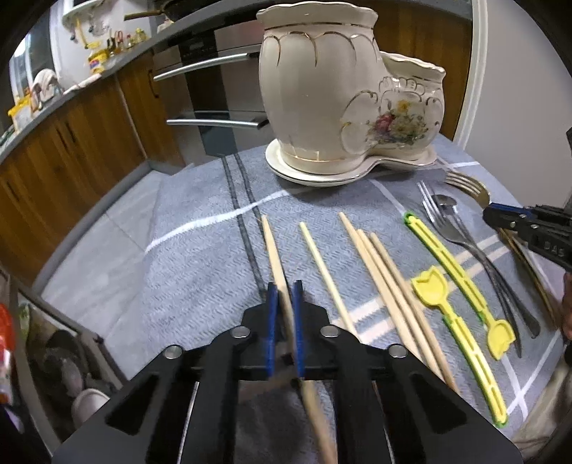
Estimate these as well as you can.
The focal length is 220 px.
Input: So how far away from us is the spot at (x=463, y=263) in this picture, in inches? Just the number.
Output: 5.1
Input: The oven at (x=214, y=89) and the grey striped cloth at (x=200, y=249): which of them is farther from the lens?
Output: oven
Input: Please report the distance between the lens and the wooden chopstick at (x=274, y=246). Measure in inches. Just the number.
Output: 6.0
